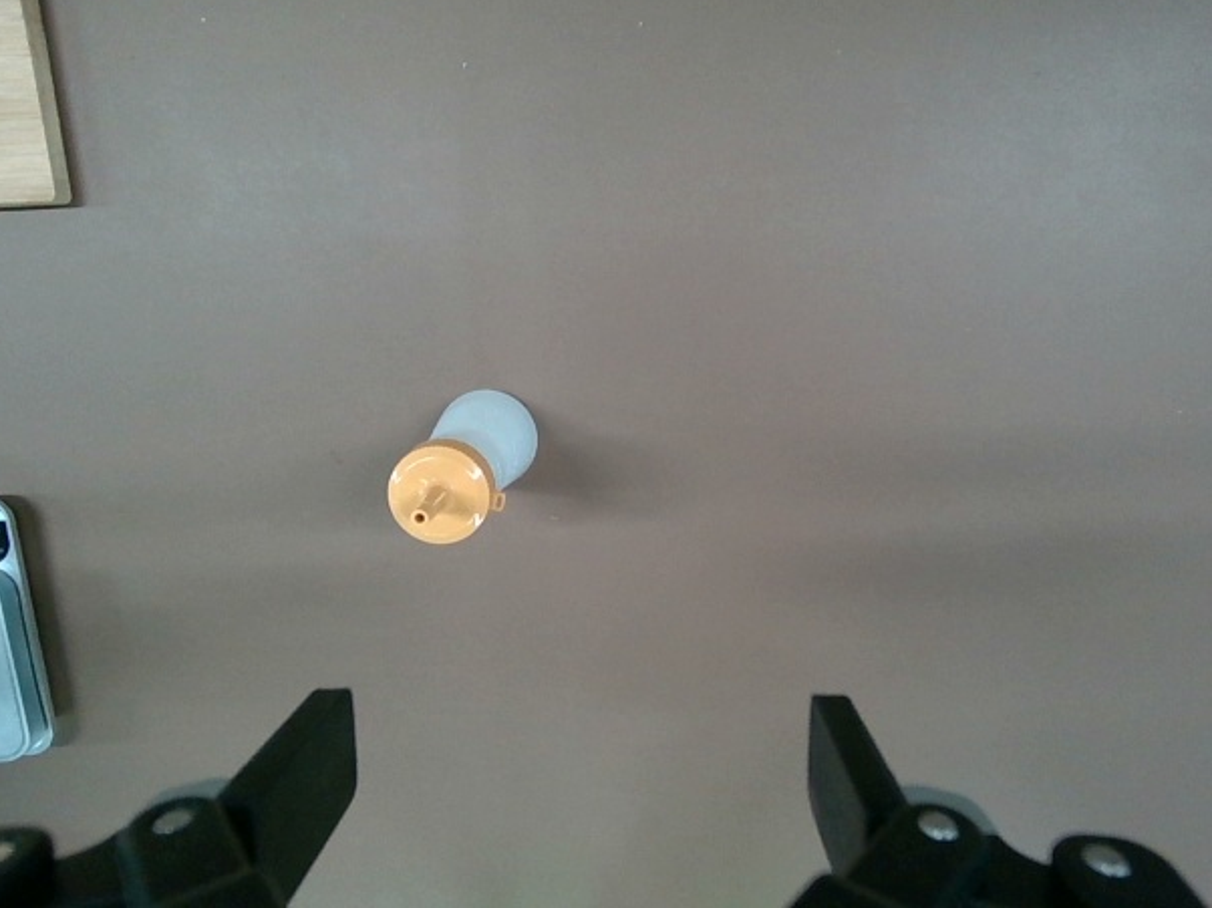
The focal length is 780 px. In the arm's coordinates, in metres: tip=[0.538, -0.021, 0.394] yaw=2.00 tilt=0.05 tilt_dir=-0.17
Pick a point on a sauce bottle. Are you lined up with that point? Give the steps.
Sauce bottle: pixel (464, 478)
Spot straight below the gripper: (633, 425)
Offset right in the image ≈ -0.082 m
Offset up in the image ≈ -0.001 m
Image right, in the arm's axes = (cos(yaw), sin(yaw)) = (cos(2.00), sin(2.00)) = (-0.416, 0.909)
Image up, in the arm's axes = (-sin(yaw), cos(yaw)) = (-0.909, -0.416)
Move = offset right * image right + offset up * image up = -0.082 * (-0.416, 0.909) + (-0.001) * (-0.909, -0.416) = (0.035, -0.074) m
Goal = tip + move = (0.538, -0.021) + (0.035, -0.074) = (0.573, -0.095) m
Length of the move = sqrt(0.035^2 + (-0.074)^2) = 0.082 m
Lined up (within 0.02 m)? 0.082 >= 0.02, so no
